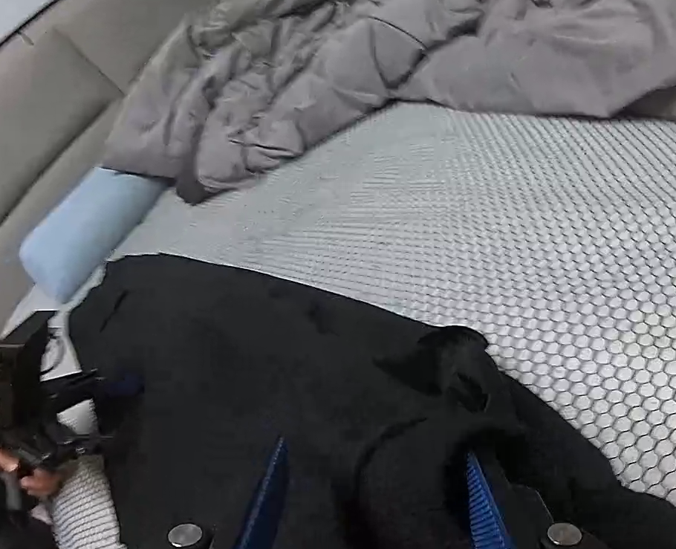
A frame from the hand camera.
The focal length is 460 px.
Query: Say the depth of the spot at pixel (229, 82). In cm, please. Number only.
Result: 81.2
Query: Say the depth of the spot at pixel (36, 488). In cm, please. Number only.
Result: 39.2
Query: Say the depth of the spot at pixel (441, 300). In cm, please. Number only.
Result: 31.7
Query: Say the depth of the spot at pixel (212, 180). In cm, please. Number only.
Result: 74.3
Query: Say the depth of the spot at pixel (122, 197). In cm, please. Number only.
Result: 97.8
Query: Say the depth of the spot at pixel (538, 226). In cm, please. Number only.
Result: 30.8
